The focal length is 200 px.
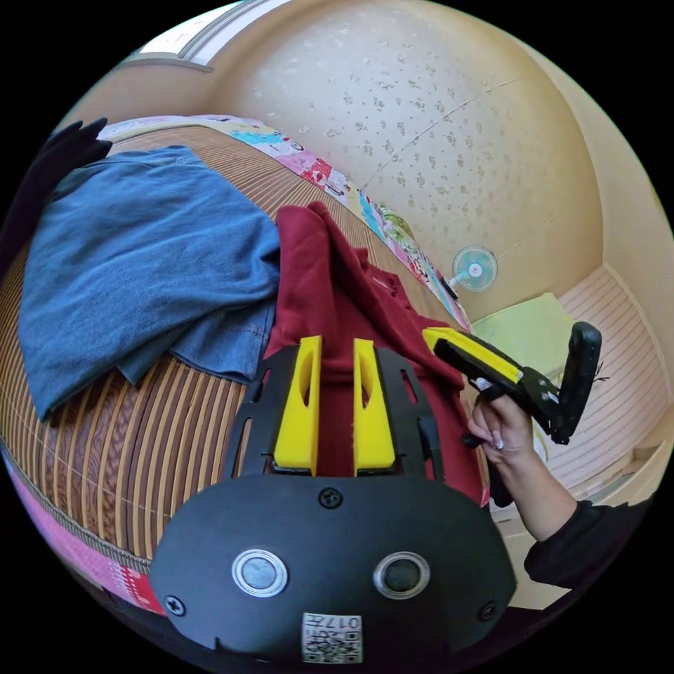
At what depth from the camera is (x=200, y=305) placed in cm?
10.9

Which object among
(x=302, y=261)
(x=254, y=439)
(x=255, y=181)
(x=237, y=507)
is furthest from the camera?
(x=255, y=181)

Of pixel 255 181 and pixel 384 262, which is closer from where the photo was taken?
pixel 255 181

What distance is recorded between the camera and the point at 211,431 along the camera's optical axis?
0.10 meters

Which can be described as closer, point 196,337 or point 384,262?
point 196,337

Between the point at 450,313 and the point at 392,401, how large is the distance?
1.04 meters

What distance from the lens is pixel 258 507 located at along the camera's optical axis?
0.04 metres

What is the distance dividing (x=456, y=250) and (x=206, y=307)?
177.5cm

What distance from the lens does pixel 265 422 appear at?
0.235ft

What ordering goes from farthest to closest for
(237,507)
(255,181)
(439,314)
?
1. (439,314)
2. (255,181)
3. (237,507)

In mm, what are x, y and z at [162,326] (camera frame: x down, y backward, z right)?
(-10, -88, -103)

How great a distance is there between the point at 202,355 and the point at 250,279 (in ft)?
0.25

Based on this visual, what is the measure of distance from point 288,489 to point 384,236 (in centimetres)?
94.6

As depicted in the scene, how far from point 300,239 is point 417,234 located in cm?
145.8

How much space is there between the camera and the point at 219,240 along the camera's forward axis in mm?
144

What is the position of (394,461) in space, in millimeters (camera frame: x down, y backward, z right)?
(42, -62, 20)

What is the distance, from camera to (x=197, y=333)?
0.11 metres

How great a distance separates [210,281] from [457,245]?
1.74 metres

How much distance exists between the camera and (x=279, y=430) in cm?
7.0

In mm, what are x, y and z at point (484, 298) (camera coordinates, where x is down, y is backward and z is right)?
(-474, -1701, 1506)

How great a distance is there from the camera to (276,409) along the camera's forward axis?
77 mm

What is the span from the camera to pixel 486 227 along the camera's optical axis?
115.1 cm

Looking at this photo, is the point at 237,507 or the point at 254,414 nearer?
the point at 237,507
